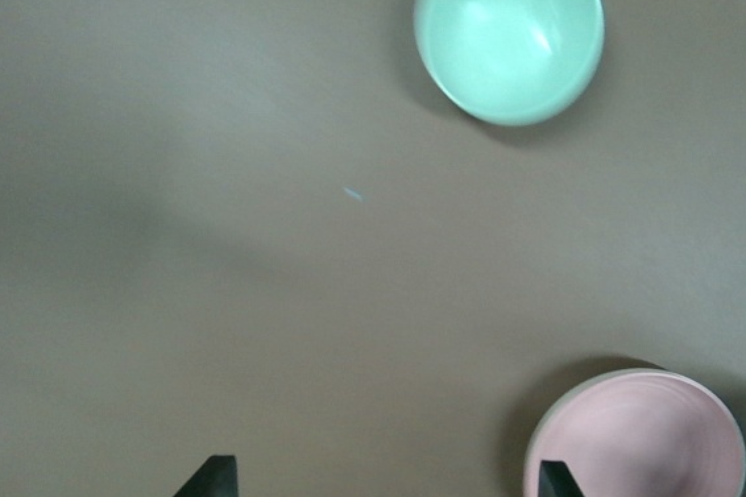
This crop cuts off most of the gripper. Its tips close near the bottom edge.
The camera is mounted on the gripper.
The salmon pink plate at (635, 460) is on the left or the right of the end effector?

right

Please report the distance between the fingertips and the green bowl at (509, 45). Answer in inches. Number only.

14.6

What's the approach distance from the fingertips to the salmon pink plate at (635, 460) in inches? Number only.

11.2

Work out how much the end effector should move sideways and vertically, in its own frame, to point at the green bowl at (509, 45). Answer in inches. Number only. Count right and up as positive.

3.2, 9.5

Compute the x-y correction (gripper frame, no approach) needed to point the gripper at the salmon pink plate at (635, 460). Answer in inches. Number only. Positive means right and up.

8.0, -4.4

